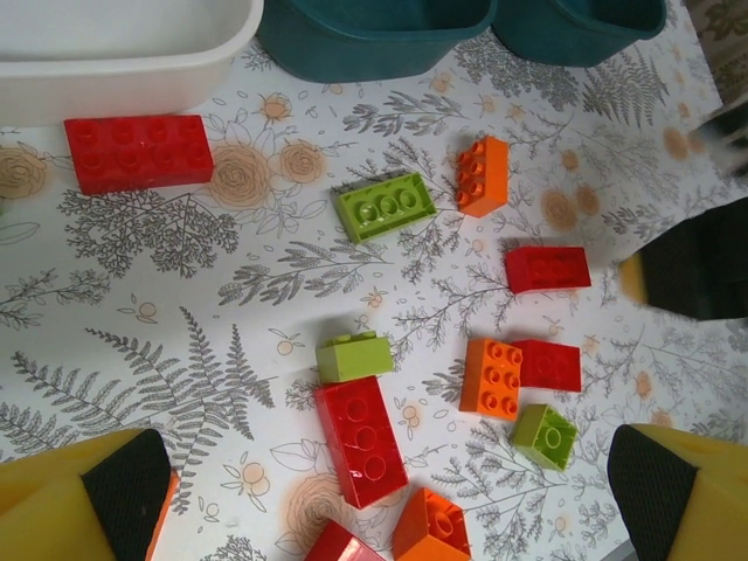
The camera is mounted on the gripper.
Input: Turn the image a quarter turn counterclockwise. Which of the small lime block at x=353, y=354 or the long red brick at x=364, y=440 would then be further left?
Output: The small lime block
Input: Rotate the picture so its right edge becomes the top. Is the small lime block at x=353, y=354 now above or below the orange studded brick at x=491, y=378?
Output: Below
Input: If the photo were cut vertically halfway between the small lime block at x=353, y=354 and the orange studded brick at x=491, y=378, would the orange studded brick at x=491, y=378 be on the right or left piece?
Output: Right
